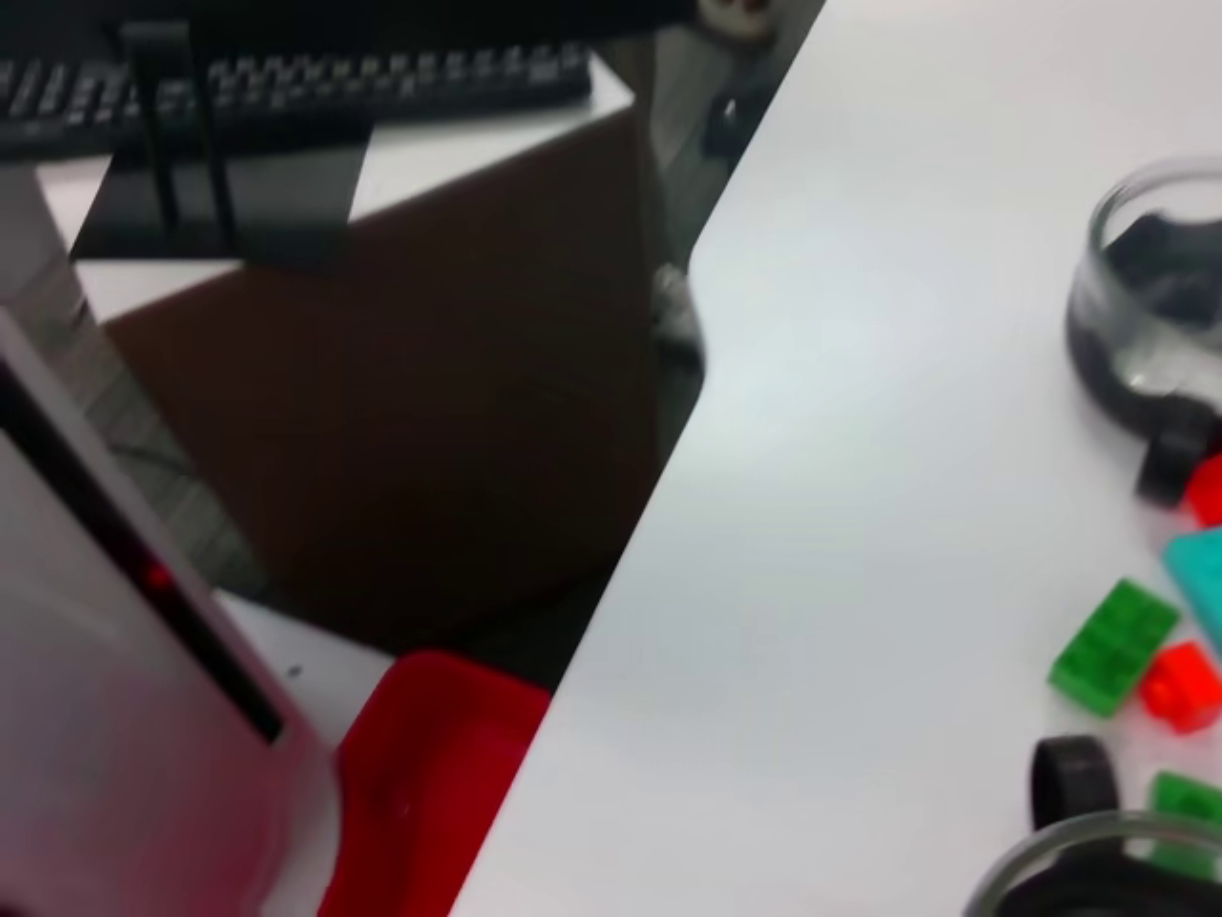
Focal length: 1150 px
- Depth of the green block at pixel column 1104, row 660 from the viewer? Tell me briefly.
- Maybe 27.3 centimeters.
- Compute the real length of the green block at pixel column 1104, row 660. Tell me briefly.
- Best guess, 3.3 centimeters.
